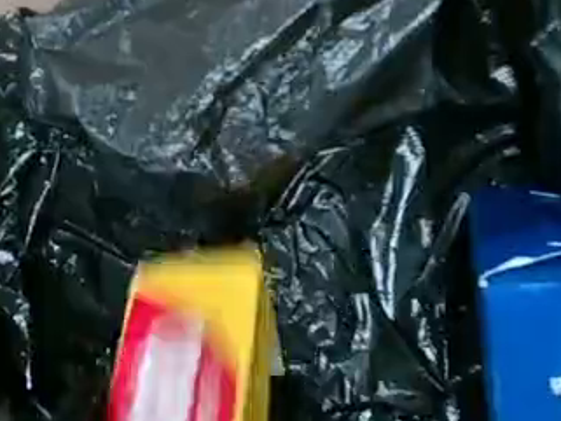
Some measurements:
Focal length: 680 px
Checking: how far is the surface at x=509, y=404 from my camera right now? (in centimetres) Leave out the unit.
16.4

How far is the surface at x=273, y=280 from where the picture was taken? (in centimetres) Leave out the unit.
23.4

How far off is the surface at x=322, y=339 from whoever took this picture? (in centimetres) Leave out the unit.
23.8

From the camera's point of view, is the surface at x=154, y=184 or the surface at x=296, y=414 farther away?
surface at x=154, y=184

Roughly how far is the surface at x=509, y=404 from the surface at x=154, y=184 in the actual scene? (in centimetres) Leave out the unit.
10.2

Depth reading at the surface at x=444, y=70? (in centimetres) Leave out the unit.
14.4

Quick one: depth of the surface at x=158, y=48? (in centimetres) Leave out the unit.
16.8

